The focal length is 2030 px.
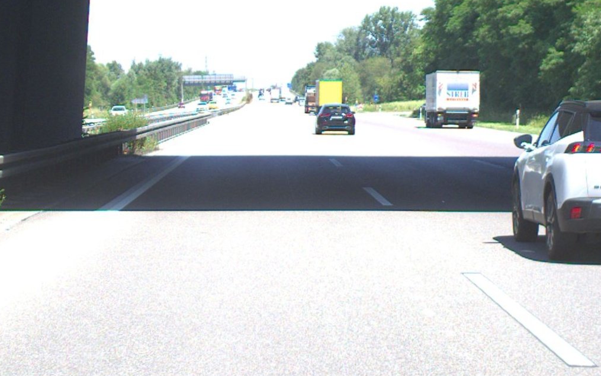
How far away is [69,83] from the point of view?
144 ft

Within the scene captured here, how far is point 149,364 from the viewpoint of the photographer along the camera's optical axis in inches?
462

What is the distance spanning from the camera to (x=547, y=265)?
18892 millimetres

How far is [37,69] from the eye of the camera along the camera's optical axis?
39.9m

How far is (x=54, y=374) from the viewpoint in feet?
37.5

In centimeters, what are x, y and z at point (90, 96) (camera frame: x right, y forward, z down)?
(-509, 4904, -218)

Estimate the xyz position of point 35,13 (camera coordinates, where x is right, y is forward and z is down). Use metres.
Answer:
(-4.92, 37.47, -3.21)

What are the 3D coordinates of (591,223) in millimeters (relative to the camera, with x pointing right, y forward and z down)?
(2520, 17583, 306)

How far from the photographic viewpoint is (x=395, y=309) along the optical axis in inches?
582

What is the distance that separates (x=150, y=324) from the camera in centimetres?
1388

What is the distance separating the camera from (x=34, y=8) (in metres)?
37.3

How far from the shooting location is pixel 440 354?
12.2 m
